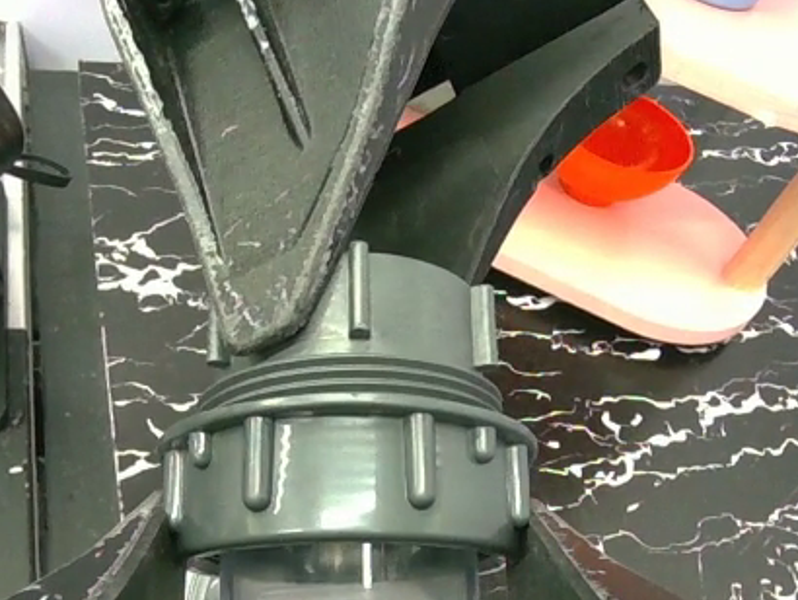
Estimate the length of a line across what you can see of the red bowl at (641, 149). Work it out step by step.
True size ≈ 9.4 cm
Edge pixels: (576, 199), (678, 123)
Size in pixels = √((678 - 576)² + (199 - 123)²) = 127 px
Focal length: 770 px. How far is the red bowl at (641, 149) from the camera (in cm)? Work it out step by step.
Distance from the camera = focal length × true size / size in pixels = 770 × 9.4 / 127 = 57.0 cm
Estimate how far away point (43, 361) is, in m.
0.439
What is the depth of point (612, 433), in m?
0.487
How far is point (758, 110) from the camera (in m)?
0.395
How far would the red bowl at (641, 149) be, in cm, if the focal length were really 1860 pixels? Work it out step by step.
Distance from the camera = focal length × true size / size in pixels = 1860 × 9.4 / 127 = 137.7 cm
